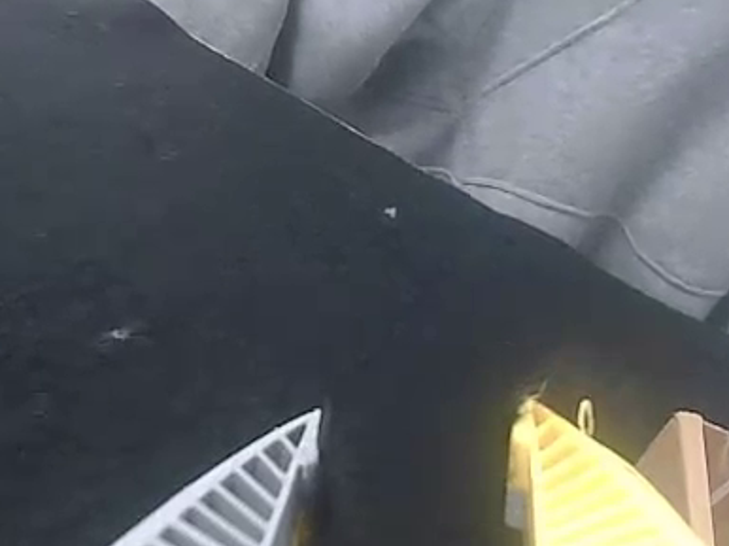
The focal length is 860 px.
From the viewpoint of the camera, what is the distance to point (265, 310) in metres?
0.330

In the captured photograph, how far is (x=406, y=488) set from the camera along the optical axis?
0.286 metres

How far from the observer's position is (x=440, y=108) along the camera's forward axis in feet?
1.892

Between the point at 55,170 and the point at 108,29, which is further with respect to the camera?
the point at 108,29

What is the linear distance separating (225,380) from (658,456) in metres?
0.149

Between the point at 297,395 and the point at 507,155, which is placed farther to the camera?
the point at 507,155

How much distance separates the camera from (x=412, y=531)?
0.273 metres

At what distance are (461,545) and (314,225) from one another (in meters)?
0.163

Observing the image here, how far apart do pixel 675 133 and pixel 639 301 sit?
17.9 centimetres

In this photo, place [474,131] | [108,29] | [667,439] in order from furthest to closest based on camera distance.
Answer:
[474,131] > [108,29] > [667,439]

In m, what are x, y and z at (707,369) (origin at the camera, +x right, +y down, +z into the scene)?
(0.167, 0.047, 0.410)

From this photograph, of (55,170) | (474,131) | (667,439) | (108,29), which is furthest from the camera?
(474,131)

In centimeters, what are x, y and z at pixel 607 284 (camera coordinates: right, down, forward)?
(12.6, 0.6, 43.8)

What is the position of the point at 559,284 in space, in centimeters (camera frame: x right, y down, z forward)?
(9.7, 0.6, 42.2)

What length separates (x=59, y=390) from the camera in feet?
0.885

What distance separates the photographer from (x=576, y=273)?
0.436 metres

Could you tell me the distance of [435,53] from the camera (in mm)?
556

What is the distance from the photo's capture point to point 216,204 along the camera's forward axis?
37.1cm

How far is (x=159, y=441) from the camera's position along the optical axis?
0.267m

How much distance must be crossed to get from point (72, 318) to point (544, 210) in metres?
0.378

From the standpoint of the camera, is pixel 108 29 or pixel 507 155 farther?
pixel 507 155

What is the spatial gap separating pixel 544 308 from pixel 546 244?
58mm

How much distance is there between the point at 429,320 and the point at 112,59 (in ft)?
0.687
